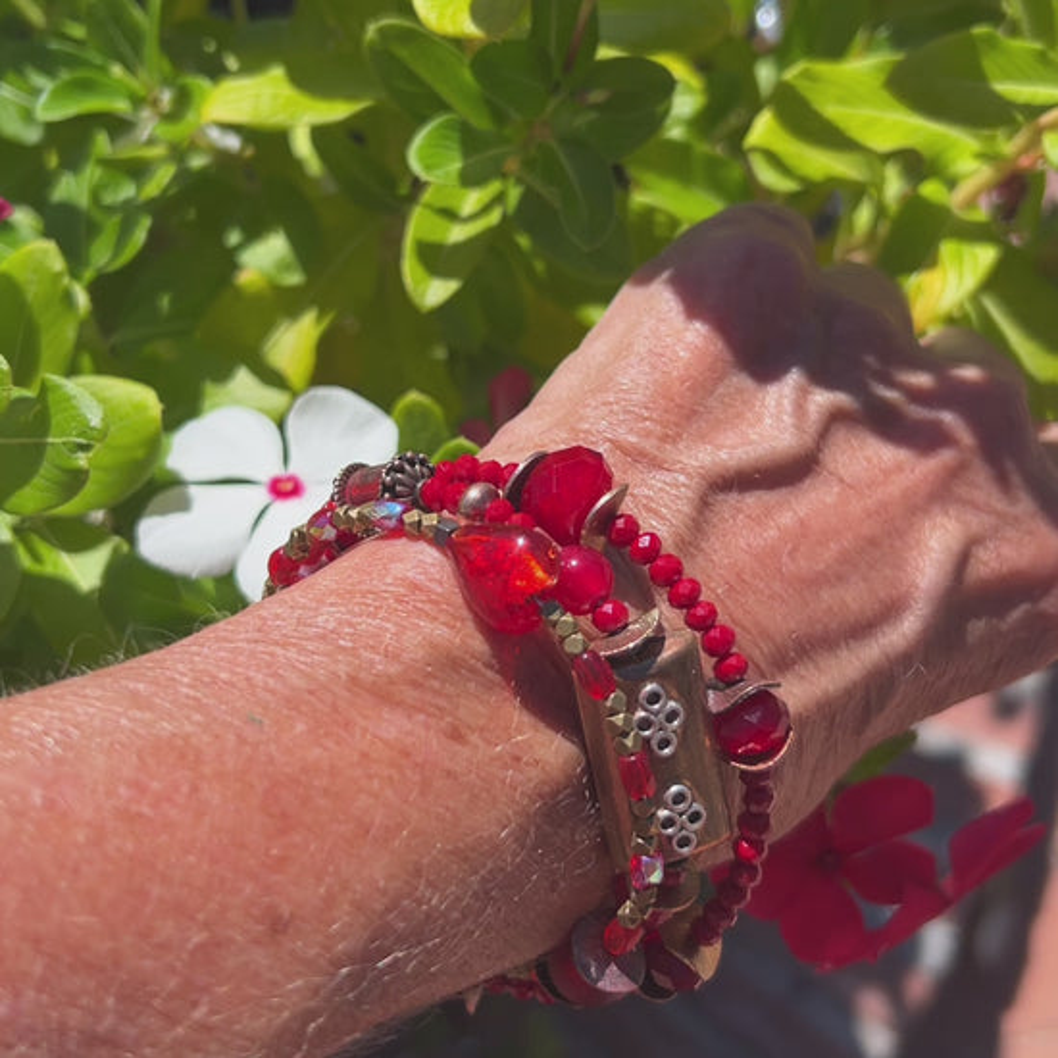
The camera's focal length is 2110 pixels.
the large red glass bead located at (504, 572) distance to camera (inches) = 10.7
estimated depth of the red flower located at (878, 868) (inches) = 13.6
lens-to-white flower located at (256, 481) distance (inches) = 12.7
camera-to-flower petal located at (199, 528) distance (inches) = 12.3
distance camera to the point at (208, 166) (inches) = 13.6
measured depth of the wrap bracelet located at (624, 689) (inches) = 10.7
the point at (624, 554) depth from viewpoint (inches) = 11.4
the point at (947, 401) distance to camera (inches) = 13.2
